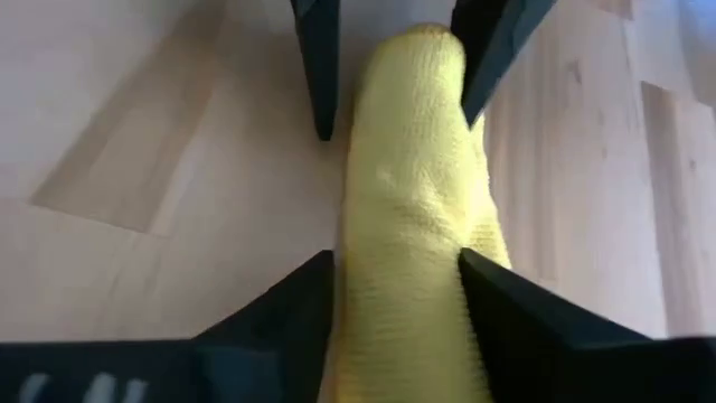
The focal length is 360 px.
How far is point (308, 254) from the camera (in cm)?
11.2
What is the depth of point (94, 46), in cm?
11.4
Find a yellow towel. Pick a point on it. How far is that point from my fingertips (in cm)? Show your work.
Where the fingertips would meet: at (394, 265), depth ≈ 10.9 cm
Yellow towel: at (418, 208), depth ≈ 9.5 cm
Forward = object depth - fingertip depth = 9.5 - 10.9 = -1.4 cm
Right of the fingertips ≈ 0.5 cm
Down from the fingertips ≈ -1.7 cm
Total distance = √(forward² + right² + down²) = √((-1.4)² + 0.5² + (-1.7)²) = 2.3 cm
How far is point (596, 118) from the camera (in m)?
0.159
